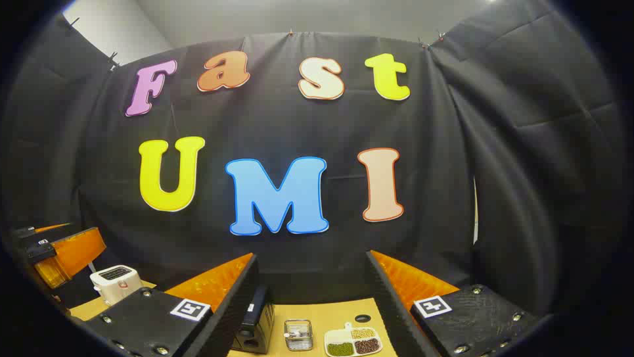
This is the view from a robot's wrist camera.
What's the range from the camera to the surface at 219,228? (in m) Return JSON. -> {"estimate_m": 0.686}
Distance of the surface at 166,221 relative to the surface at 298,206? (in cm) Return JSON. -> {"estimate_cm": 52.8}
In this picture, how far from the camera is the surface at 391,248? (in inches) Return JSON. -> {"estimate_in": 29.4}
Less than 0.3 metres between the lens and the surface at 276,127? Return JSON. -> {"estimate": false}
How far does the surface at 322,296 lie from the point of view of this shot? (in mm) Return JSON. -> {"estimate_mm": 702}
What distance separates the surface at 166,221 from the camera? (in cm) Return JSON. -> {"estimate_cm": 65.2}
